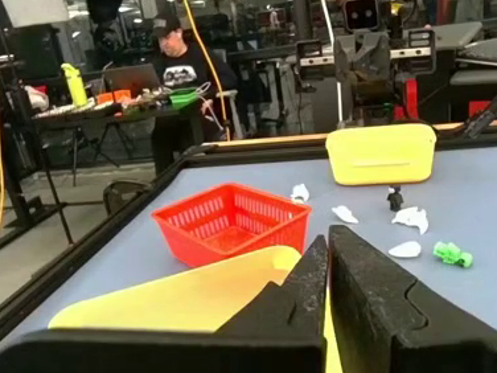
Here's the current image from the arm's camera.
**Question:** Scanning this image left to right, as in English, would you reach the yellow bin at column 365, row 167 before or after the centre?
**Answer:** after

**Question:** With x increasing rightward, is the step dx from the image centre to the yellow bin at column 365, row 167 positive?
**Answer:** yes

